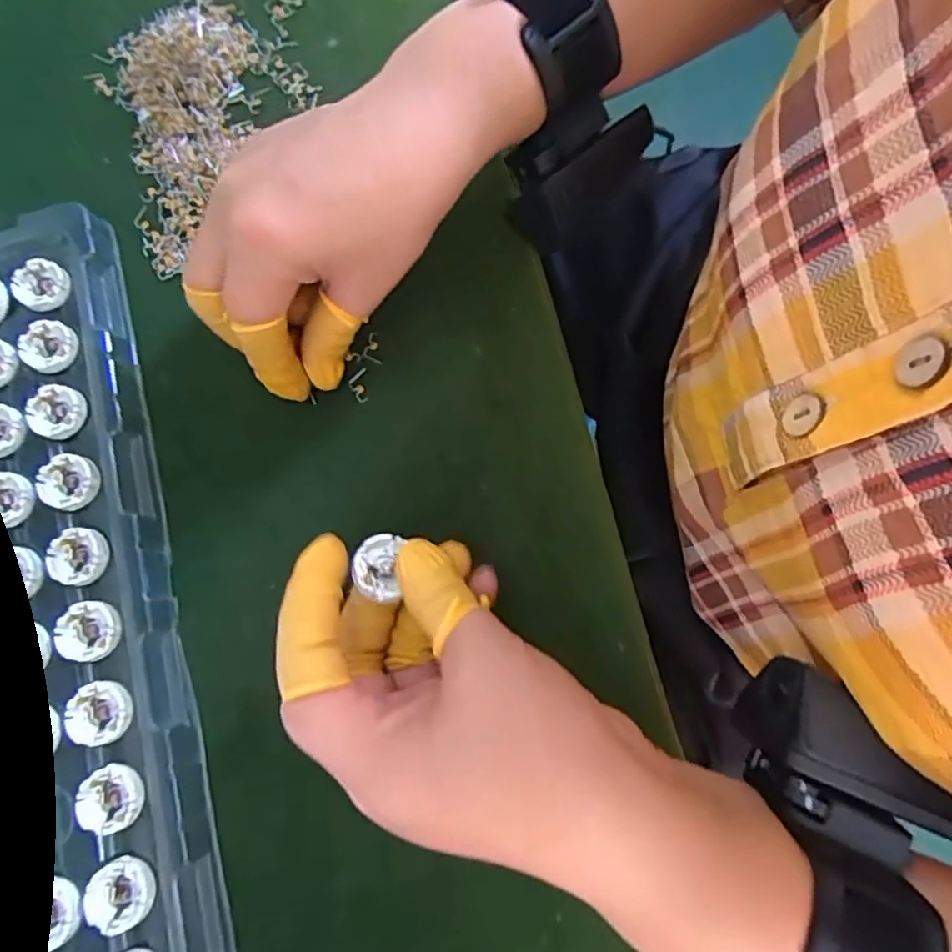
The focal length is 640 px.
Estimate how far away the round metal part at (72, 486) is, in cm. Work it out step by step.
Edge pixels: (35, 482), (101, 482)
Physical span ≈ 2.7 cm
Span in pixels = 101 - 35 = 66 px
Depth = focal length * physical span / span in pixels = 640 * 2.7 / 66 = 26.2 cm
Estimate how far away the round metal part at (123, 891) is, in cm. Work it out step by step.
Edge pixels: (119, 857), (119, 935)
Physical span ≈ 2.8 cm
Span in pixels = 935 - 857 = 78 px
Depth = focal length * physical span / span in pixels = 640 * 2.8 / 78 = 23.0 cm
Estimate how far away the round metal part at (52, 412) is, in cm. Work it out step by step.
Edge pixels: (24, 412), (88, 412)
Physical span ≈ 2.7 cm
Span in pixels = 88 - 24 = 64 px
Depth = focal length * physical span / span in pixels = 640 * 2.7 / 64 = 27.0 cm
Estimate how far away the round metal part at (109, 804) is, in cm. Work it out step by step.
Edge pixels: (110, 763), (109, 835)
Physical span ≈ 2.7 cm
Span in pixels = sqrt((110 - 109)^2 + (835 - 763)^2) = 72 px
Depth = focal length * physical span / span in pixels = 640 * 2.7 / 72 = 24.0 cm
